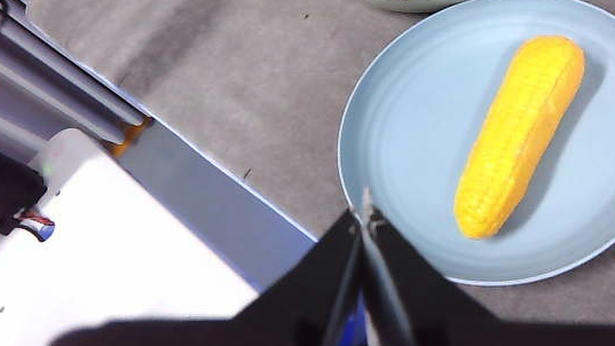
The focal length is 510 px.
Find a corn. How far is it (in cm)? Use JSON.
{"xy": [541, 84], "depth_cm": 29.5}
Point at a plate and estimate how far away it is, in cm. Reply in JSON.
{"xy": [418, 103], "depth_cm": 36.5}
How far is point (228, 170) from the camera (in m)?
0.410
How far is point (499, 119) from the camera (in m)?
0.294
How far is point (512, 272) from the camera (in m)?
0.276
